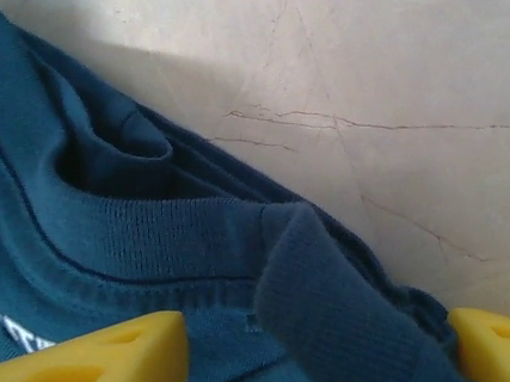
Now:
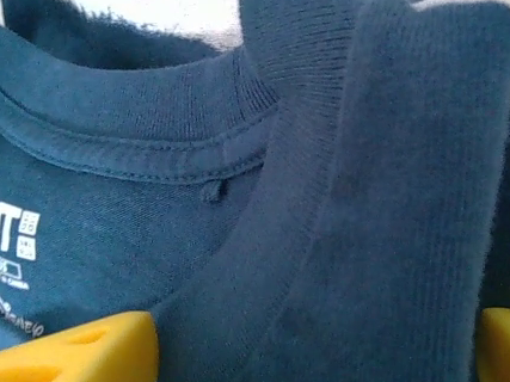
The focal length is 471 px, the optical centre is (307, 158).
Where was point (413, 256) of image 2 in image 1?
moved
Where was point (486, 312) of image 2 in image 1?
on the gripper
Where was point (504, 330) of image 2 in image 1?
on the gripper
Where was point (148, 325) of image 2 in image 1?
on the gripper
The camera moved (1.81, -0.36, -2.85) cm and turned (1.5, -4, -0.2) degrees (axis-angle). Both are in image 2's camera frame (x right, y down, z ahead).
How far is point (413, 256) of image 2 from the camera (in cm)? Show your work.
Match in image 1: it moved, so can't triangulate
Depth ≈ 6.7 cm
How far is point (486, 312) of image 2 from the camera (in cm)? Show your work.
Match in image 1: it moves with the camera, so can't triangulate
Depth ≈ 8.7 cm
